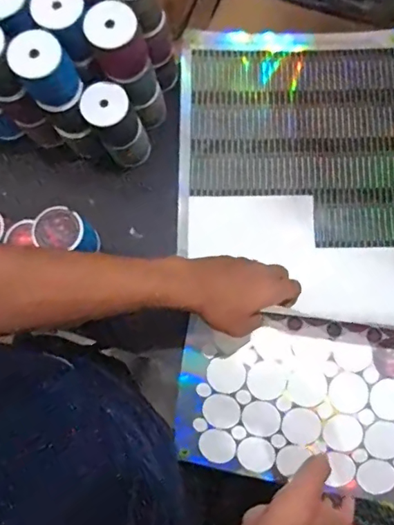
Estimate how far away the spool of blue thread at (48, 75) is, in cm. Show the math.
Endpoints: (19, 33), (72, 105)
Actual size ≈ 9.8 cm
Size in the image = √((72 − 19)² + (105 − 33)²) = 89 px
Focal length ≈ 480 px
Distance from the camera = focal length × actual size ÷ size in the image = 480 × 9.8 ÷ 89 = 52.9 cm
